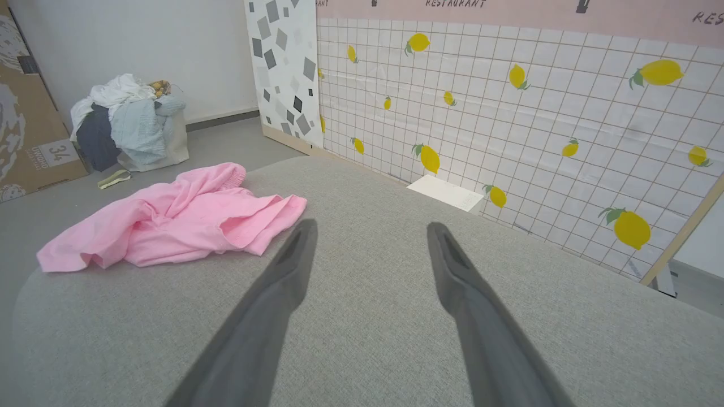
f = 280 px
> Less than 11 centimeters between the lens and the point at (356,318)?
no
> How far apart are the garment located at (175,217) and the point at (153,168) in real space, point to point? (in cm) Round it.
116 centimeters
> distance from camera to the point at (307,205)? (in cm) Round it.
40 centimeters
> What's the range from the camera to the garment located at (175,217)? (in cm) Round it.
36 centimeters
